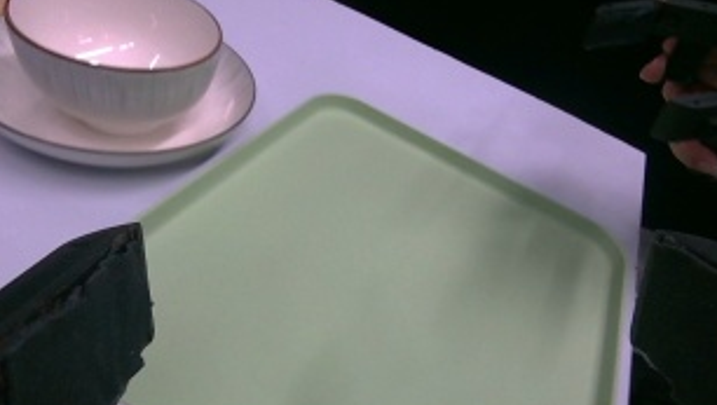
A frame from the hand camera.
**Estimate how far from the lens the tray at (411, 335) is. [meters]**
0.275 m

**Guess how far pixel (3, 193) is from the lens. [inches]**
10.6 in

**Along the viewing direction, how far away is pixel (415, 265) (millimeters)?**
317 mm

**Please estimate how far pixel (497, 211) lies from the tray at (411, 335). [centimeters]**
14.9 cm

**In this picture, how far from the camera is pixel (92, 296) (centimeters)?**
6.9 cm

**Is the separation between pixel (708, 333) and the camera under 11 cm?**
yes

